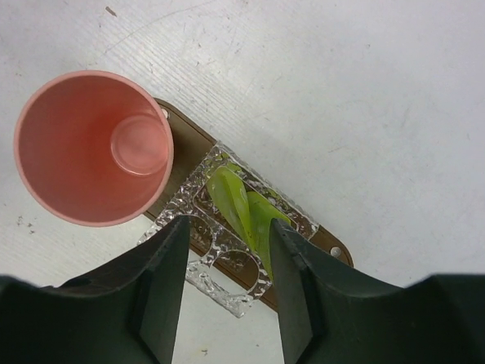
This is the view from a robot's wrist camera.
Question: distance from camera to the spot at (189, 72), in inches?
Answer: 12.7 in

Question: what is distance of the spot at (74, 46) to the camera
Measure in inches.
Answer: 12.1 in

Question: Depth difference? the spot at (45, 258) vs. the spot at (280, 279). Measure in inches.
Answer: 8.4 in

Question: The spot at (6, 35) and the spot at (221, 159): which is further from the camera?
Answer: the spot at (6, 35)

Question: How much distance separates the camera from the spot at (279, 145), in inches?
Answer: 13.5 in

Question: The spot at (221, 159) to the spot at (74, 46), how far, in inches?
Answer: 8.1 in

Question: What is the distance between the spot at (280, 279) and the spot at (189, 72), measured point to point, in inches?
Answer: 10.2 in

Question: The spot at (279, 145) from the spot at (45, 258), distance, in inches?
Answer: 10.9 in

